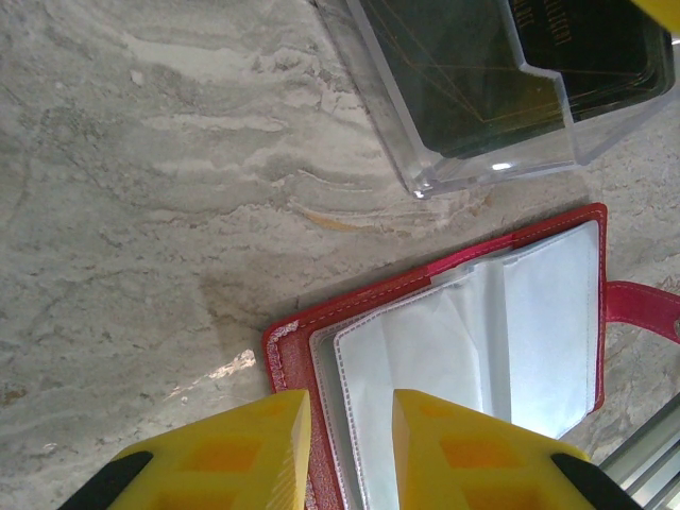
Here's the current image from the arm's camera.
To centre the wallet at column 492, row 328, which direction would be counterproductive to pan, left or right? left
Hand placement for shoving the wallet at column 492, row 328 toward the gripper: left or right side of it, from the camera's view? right
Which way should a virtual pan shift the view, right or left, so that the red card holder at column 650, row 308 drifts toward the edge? left
